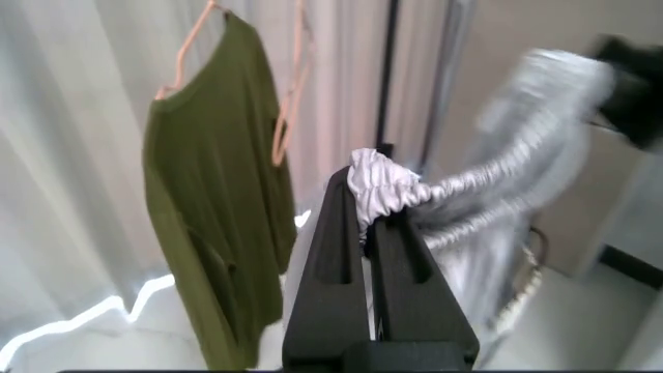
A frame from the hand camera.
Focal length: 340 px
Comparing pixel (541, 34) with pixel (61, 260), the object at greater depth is pixel (541, 34).
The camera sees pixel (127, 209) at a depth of 1.08 meters.
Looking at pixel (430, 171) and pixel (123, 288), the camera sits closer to pixel (123, 288).
